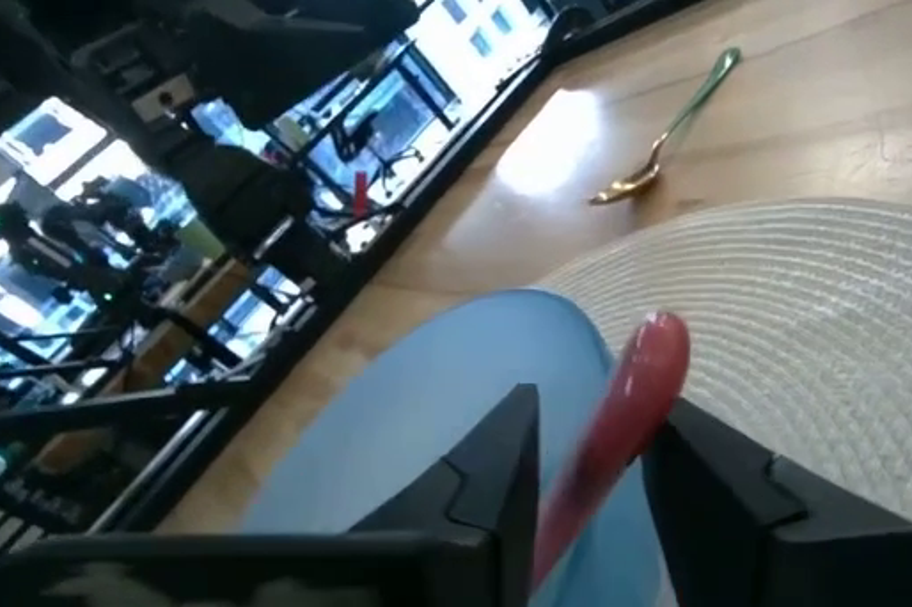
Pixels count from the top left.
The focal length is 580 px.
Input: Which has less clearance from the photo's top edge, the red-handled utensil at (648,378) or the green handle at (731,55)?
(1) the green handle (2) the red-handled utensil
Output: 1
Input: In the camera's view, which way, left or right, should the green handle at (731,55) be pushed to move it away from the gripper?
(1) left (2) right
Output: 2
